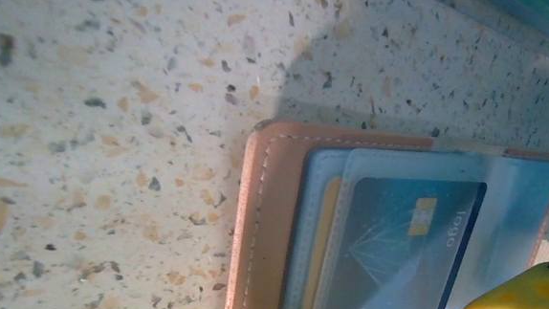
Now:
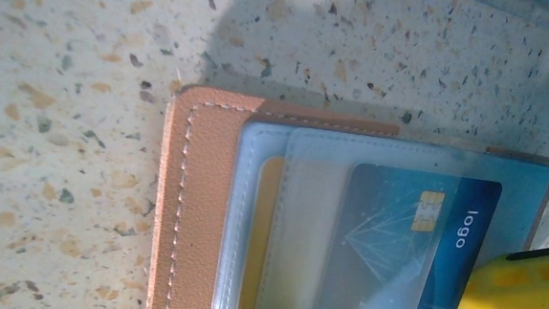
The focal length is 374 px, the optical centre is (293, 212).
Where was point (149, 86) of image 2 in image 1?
[233, 89]
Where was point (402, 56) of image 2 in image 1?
[436, 78]
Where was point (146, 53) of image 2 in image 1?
[235, 60]
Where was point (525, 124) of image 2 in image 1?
[530, 146]
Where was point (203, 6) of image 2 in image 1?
[284, 22]
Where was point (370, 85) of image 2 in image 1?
[409, 101]
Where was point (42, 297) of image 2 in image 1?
[122, 277]
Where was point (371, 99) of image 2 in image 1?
[408, 113]
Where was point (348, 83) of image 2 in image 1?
[391, 98]
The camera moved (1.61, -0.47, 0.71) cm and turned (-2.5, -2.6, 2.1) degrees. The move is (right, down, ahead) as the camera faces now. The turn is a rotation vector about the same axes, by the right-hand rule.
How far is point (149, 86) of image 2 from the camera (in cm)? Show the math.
Same point in image 1: (233, 89)
Lens distortion: small
Corrected for the turn = (233, 89) rotated by (2.5, 2.6, -2.1) degrees = (245, 74)
Disparity in x = 245 - 149 = 96 px
Pixels from centre = 245 - 293 = -48 px
Depth = (focal length · move right - pixels from centre · move ahead) / disparity = (374 · 1.61 - (-48) · 0.71) / 96 = (602.14 - (-34.08)) / 96 = 636.22 / 96 = 6.6 cm
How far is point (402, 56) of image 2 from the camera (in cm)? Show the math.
Same point in image 1: (436, 78)
Lens distortion: small
Corrected for the turn = (436, 78) rotated by (2.5, 2.6, -2.1) degrees = (453, 51)
Disparity in x = 453 - 402 = 51 px
Pixels from centre = 453 - 293 = 160 px
Depth = (focal length · move right - pixels from centre · move ahead) / disparity = (374 · 1.61 - 160 · 0.71) / 51 = (602.14 - 113.6) / 51 = 488.54 / 51 = 9.6 cm
